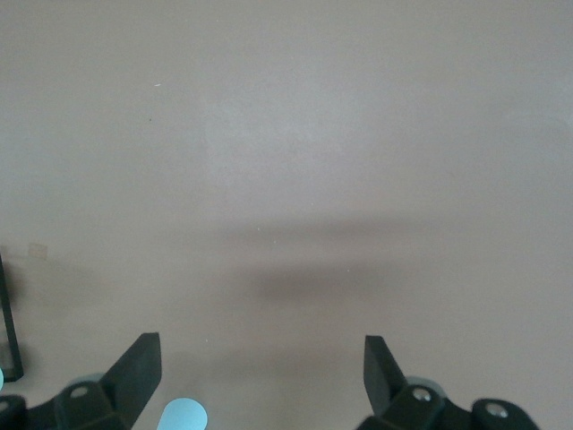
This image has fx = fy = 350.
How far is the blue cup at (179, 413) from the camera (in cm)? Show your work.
True size ≈ 7.3 cm
Opposite edges: (161, 413), (207, 413)
Size in the image = 207 − 161 = 46 px
Depth = focal length × true size / size in the image = 350 × 7.3 / 46 = 55.5 cm
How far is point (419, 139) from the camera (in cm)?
51.8
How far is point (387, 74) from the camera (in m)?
0.507
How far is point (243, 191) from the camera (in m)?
0.532
